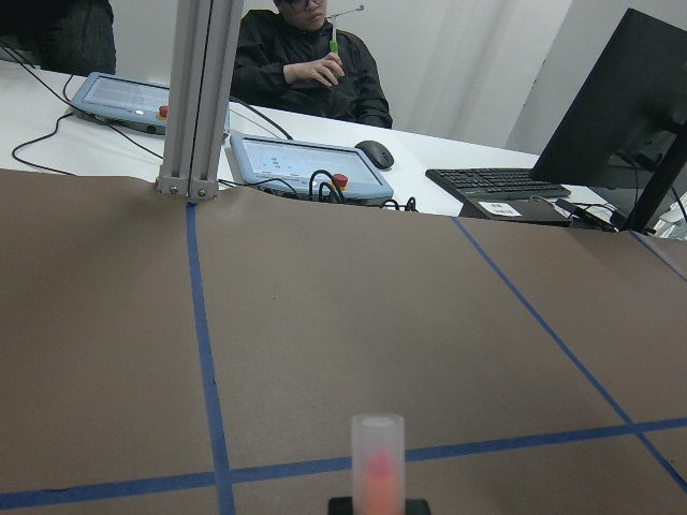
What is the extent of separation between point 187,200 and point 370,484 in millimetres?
514

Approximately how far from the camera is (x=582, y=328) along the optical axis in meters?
0.612

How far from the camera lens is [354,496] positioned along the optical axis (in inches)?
5.90

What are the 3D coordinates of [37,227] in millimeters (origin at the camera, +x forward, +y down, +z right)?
(487, -31, -301)

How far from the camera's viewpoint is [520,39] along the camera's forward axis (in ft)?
7.207

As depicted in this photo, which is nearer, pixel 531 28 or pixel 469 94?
pixel 531 28

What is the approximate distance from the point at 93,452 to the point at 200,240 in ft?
0.876

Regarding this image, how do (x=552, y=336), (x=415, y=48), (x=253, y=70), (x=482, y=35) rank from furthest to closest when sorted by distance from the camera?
(x=415, y=48)
(x=482, y=35)
(x=253, y=70)
(x=552, y=336)

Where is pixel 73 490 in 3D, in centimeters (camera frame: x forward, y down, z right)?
(29.7, 13.9, -16.2)

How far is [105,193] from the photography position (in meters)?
0.568

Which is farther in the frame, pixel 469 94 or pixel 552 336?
pixel 469 94

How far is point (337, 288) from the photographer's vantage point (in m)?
0.542

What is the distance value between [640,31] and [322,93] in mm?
975

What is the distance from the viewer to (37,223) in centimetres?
49.4

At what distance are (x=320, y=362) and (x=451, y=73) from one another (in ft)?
7.928

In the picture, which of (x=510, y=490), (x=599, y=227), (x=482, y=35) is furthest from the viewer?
(x=482, y=35)

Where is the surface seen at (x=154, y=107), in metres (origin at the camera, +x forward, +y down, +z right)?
(1.019, -0.311, -0.388)

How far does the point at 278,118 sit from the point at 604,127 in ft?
2.446

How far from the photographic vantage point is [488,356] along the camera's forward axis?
1.689 ft

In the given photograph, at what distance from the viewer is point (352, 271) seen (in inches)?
22.66

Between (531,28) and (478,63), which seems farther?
(478,63)

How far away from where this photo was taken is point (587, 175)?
3.321ft

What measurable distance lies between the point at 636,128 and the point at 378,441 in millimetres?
1046
